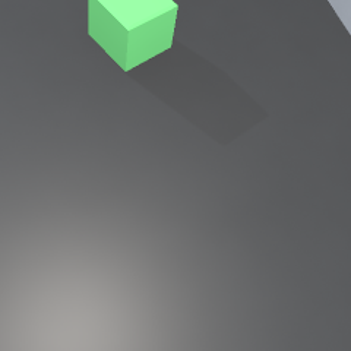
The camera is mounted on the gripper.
Measured from the camera, the block at pixel (132, 19) is 0.265 m away.
The scene depth at pixel (0, 27) is 0.292 m.
In camera coordinates, pixel (13, 192) has a depth of 0.245 m.
Looking through the camera, pixel (328, 350) is about 0.226 m away.
